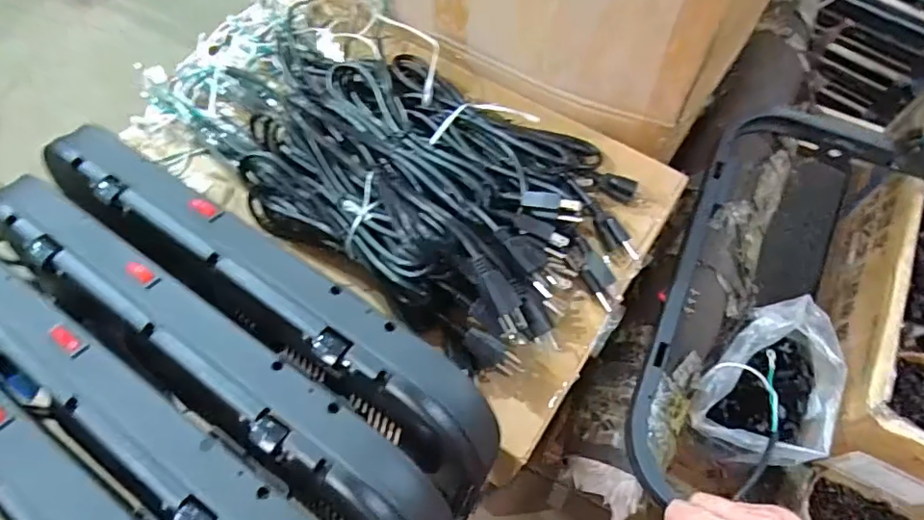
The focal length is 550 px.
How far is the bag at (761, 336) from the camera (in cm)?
62.9
